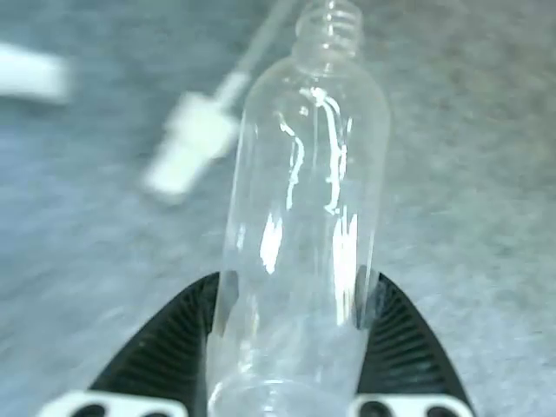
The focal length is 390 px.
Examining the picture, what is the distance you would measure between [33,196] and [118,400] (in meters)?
0.112

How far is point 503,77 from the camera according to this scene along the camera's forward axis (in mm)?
191

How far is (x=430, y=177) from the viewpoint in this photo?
189mm

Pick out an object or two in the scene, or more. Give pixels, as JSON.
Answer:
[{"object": "clear uncapped bottle", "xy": [304, 200]}]

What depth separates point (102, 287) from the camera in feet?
0.530

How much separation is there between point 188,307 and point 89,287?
0.263ft

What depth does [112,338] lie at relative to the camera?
0.165 meters

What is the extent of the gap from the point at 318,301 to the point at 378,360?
0.080 m

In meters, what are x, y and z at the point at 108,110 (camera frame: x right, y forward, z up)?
(-0.070, 0.155, 0.039)

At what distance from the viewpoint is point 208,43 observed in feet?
0.525

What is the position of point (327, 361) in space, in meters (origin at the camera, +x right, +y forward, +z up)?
(0.017, 0.173, -0.067)

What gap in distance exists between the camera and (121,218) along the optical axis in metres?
0.160

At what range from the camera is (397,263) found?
0.190 meters

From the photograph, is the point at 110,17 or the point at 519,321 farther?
the point at 519,321

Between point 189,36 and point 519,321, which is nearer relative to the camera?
point 189,36

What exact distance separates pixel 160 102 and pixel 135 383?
0.114 m

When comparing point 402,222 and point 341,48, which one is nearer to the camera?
point 341,48

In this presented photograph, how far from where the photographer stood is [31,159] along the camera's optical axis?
151mm
